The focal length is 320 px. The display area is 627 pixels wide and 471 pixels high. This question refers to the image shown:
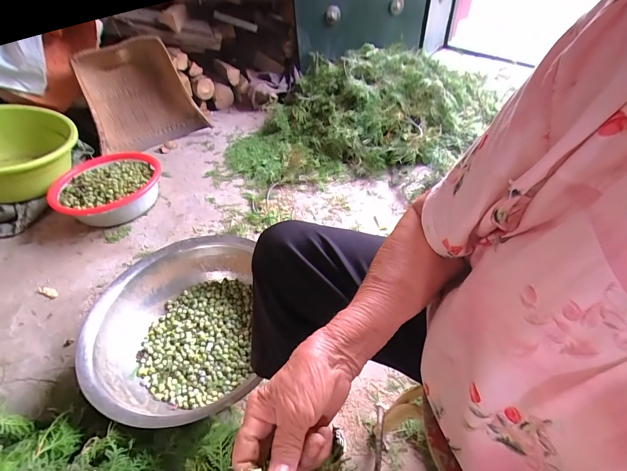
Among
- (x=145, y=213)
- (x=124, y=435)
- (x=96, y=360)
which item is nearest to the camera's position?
(x=124, y=435)

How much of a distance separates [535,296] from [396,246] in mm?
140

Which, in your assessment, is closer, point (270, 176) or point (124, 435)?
point (124, 435)

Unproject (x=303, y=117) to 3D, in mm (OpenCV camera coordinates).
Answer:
(-43, -527, 1452)

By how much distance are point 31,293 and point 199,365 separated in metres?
0.58

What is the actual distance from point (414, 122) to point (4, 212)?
1.52m

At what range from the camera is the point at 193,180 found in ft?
4.23

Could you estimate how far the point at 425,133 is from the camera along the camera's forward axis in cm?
128.2

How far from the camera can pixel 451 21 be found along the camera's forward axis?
2.16 metres

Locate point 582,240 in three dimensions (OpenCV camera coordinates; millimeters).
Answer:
(151, 3, 182)

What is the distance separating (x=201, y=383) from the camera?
2.379ft

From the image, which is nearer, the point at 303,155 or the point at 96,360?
the point at 96,360

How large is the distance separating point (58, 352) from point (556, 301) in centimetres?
101.5

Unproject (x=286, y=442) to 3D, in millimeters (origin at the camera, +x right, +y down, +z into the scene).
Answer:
(-21, 160, 251)

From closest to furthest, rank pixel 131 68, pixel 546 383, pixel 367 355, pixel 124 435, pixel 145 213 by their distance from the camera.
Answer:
pixel 546 383 → pixel 367 355 → pixel 124 435 → pixel 145 213 → pixel 131 68

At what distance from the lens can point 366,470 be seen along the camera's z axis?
0.59m

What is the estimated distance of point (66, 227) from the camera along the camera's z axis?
1.11 metres

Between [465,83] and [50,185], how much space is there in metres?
1.74

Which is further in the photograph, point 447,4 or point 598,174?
point 447,4

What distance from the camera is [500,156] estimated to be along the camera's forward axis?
0.23 metres

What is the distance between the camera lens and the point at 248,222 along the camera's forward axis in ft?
3.61

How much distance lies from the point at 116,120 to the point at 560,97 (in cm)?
157.3

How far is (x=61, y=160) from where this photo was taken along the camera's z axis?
1.13 meters
